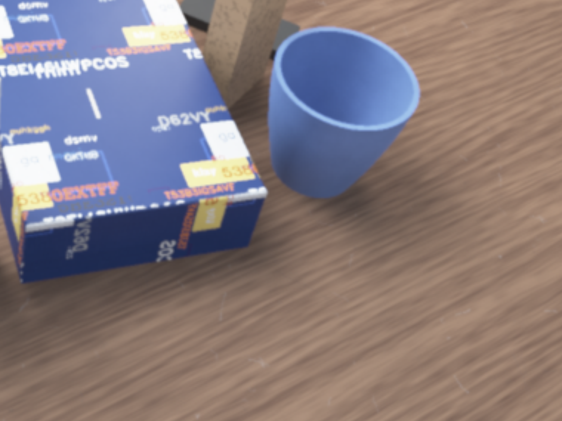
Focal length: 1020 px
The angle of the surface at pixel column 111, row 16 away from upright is 90°.
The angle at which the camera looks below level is 47°.
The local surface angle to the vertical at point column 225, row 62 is 0°.
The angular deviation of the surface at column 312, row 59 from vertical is 9°.
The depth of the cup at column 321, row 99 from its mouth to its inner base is 58 mm.
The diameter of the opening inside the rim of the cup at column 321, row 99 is 66 mm.
